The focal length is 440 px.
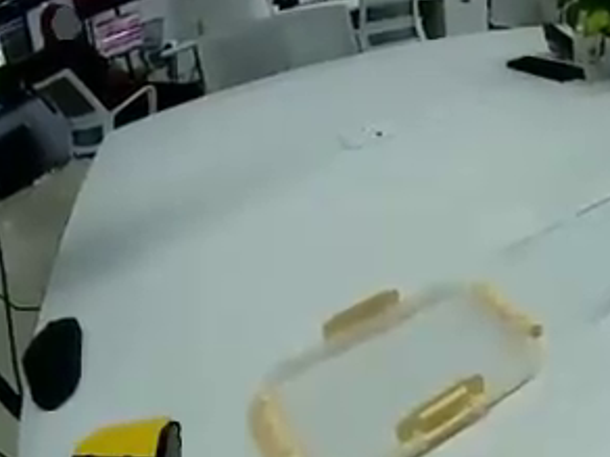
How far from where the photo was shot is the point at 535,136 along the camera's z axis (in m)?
0.526

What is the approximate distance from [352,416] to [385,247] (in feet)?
0.583

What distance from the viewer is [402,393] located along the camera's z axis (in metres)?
0.269

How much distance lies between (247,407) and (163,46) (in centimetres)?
319.2

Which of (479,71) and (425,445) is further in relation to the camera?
(479,71)

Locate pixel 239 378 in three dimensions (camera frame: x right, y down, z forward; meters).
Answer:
(-0.054, 0.109, 0.316)

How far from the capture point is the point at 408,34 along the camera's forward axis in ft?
10.427

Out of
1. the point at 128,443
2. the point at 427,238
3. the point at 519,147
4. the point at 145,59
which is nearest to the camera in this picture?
the point at 128,443

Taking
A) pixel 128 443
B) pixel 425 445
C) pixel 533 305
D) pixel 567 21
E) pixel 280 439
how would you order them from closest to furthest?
pixel 128 443, pixel 425 445, pixel 280 439, pixel 533 305, pixel 567 21

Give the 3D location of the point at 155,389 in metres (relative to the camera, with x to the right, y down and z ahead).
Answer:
(-0.127, 0.124, 0.326)

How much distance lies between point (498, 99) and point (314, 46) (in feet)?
2.134

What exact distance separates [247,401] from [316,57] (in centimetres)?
105.8

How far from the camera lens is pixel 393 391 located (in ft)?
0.892

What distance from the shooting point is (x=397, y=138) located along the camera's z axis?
59.9 cm

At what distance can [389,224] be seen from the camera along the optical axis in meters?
0.430

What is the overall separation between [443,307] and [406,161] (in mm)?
261

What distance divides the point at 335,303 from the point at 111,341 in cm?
22.1

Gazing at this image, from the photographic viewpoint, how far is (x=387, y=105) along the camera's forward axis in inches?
28.74

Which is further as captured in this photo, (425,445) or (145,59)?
(145,59)

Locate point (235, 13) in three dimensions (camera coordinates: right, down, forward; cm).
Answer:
(-48.5, -123.2, 238.5)

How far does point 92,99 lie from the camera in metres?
2.063

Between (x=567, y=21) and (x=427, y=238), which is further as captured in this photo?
(x=567, y=21)

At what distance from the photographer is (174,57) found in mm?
2840
